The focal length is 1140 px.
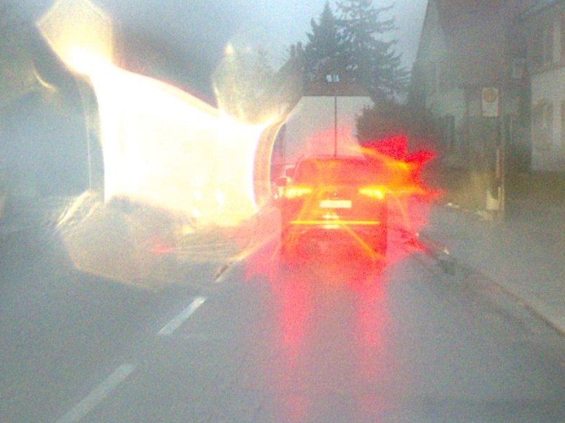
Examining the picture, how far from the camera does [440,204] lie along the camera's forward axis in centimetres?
3714

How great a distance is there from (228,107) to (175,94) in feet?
3.78

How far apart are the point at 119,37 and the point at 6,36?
58.3 ft

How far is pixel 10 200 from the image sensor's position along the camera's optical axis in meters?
36.4

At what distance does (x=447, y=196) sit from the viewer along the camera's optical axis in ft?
121

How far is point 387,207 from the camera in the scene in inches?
725

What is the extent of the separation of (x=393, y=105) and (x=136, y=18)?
3069 cm

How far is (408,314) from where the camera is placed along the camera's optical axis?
459 inches

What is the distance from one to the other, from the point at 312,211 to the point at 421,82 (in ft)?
136

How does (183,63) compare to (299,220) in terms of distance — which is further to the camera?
(183,63)

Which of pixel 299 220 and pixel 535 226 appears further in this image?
pixel 535 226

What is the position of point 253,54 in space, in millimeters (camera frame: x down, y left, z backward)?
(-3103, 598, -23700)

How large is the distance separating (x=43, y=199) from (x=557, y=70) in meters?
18.6

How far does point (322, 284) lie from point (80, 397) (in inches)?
426

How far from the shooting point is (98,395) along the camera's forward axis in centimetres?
766

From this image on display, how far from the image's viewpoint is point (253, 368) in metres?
8.58

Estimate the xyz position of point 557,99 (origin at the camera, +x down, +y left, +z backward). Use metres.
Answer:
(-3.77, -9.76, -39.74)

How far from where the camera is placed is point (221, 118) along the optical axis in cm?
2375

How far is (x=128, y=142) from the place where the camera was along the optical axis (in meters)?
23.5

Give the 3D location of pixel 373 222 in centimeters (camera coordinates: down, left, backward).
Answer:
(18, -145, -1839)
